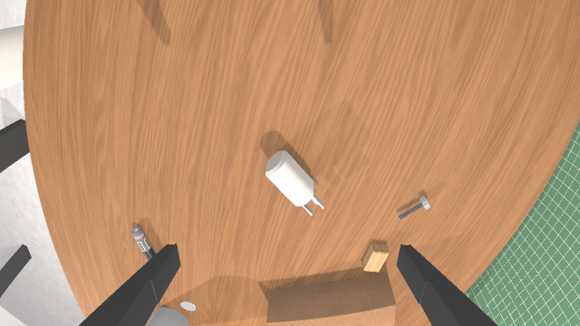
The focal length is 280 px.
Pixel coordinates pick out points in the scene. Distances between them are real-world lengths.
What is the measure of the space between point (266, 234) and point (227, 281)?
0.349 feet

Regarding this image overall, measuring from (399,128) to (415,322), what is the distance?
0.35 metres

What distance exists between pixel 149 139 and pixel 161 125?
0.073ft

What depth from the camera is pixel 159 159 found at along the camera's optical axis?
0.863ft

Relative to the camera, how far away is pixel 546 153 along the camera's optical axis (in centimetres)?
24.0

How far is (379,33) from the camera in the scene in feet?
0.66

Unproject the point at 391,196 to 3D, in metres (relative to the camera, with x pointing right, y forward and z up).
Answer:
(0.103, 0.272, -0.034)

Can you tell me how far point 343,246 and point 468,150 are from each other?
17.1 centimetres

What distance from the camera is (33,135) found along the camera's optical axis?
0.836 feet

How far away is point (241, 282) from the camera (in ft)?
1.12

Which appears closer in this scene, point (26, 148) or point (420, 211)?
point (420, 211)

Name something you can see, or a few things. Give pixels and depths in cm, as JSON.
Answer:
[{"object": "coin", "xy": [188, 305], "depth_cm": 37.7}, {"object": "block", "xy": [375, 257], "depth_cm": 29.1}, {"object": "plug", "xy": [292, 180], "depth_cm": 22.9}, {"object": "battery", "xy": [143, 243], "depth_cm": 30.4}, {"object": "bolt", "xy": [416, 207], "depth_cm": 26.7}]

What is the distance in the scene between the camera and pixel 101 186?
0.28m

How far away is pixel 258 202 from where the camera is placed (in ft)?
0.92

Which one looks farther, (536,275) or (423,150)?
(536,275)

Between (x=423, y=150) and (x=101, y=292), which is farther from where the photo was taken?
(x=101, y=292)

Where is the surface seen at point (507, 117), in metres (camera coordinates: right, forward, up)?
(0.222, 0.225, 0.047)

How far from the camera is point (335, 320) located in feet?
0.95
